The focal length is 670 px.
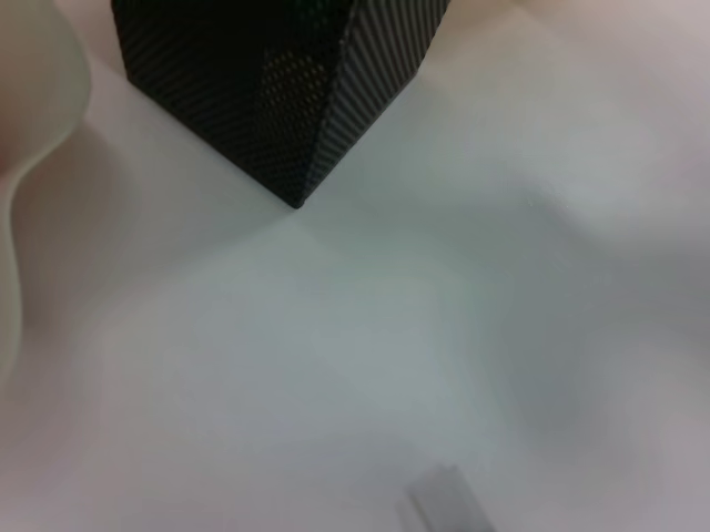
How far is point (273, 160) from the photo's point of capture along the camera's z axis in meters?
0.198

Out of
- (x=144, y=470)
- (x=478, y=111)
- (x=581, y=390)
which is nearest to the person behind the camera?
(x=144, y=470)

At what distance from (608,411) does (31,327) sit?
0.173 m

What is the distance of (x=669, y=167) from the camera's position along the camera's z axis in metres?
0.244

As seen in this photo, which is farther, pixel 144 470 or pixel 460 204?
pixel 460 204

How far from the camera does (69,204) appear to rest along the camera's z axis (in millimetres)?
205

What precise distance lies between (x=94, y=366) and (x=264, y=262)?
0.186ft

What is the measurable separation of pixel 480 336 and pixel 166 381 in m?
0.096

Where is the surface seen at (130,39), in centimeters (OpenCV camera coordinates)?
(-6.2, -6.6, 19.6)

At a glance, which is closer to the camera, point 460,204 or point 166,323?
point 166,323

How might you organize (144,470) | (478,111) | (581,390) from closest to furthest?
(144,470)
(581,390)
(478,111)

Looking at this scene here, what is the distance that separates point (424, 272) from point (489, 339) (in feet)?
0.096

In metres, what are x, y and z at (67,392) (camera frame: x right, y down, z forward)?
(-0.077, 0.034, 0.187)

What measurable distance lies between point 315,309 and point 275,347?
0.055ft

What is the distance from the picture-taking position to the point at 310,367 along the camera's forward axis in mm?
200

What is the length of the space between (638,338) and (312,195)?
0.378 feet

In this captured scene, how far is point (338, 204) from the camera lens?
219 millimetres

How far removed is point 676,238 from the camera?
0.235 metres

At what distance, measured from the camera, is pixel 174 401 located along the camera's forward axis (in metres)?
0.191

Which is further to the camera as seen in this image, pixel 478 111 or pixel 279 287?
pixel 478 111

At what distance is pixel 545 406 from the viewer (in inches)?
8.18

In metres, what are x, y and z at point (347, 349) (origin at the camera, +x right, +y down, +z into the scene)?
(0.000, 0.024, 0.204)

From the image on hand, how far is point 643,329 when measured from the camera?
0.222 metres
